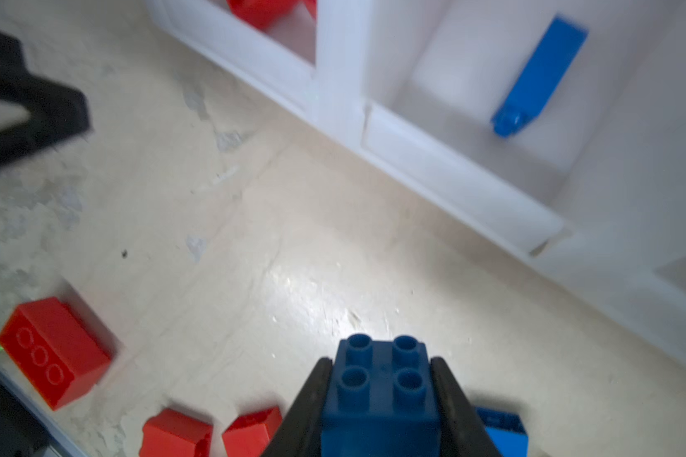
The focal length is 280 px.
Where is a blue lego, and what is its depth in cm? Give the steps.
Position in the image: (381, 419)
Edge pixels: (325, 401), (435, 401)
Apparent size = 435 − 325 = 110 px
True size ≈ 3.0 cm
Distance from the camera = focal length × true size / apparent size = 280 × 3.0 / 110 = 7.6 cm
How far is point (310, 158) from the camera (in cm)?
17.5
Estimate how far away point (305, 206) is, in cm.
17.6
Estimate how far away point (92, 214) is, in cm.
20.3
